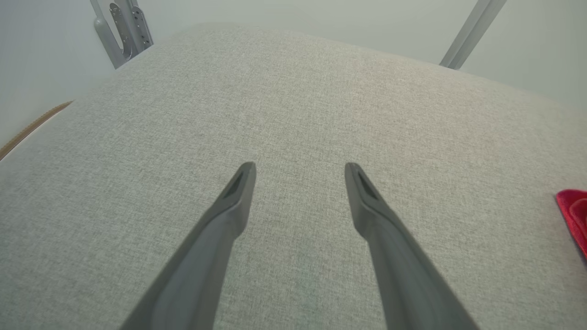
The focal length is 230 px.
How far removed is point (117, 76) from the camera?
251 millimetres

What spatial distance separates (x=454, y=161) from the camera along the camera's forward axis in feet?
0.68

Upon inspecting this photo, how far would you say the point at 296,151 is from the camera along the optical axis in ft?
0.64

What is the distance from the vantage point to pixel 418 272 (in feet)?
0.20

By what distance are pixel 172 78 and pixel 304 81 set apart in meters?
0.15

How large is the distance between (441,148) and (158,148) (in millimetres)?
258

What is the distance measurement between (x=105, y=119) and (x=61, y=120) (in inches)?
1.91

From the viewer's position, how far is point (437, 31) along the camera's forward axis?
58.5 cm

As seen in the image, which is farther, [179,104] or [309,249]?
[179,104]

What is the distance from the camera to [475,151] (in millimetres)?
220

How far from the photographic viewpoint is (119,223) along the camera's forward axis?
0.15m

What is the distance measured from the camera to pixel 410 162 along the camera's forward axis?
20.1cm

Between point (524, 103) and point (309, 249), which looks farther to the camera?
point (524, 103)

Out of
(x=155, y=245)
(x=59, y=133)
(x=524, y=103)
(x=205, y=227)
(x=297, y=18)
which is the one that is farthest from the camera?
(x=297, y=18)

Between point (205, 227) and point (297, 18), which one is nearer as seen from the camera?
point (205, 227)

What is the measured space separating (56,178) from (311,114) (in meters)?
0.22

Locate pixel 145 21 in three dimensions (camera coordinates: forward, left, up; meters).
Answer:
(0.673, 0.460, 0.428)

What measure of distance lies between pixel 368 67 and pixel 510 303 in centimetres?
28.1

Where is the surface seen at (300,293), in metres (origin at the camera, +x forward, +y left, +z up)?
(0.135, -0.004, -0.082)

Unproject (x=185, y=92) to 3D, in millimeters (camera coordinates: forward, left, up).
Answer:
(231, 113, 69)

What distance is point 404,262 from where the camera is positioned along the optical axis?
6.4 cm

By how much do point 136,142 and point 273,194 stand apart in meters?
0.13

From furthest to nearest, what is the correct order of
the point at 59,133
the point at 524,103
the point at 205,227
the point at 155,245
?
the point at 524,103 > the point at 59,133 > the point at 155,245 > the point at 205,227
